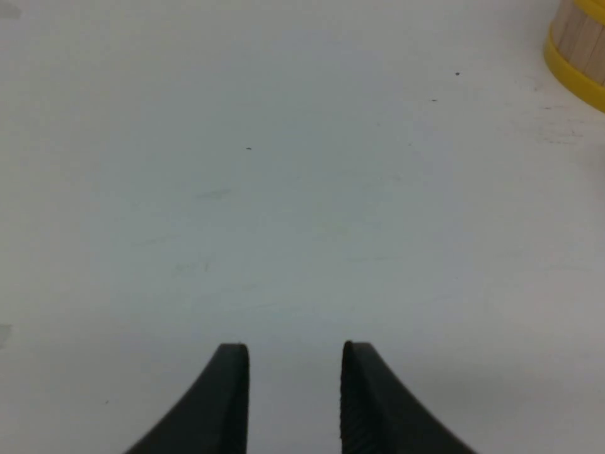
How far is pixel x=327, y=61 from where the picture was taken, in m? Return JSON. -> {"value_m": 0.455}
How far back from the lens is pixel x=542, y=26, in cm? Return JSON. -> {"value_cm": 51.8}
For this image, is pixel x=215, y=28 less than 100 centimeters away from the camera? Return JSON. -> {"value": true}
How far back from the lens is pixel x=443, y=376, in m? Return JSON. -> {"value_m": 0.251}
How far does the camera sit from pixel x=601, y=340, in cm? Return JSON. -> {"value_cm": 27.0}
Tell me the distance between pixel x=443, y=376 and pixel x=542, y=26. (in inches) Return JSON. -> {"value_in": 15.4}
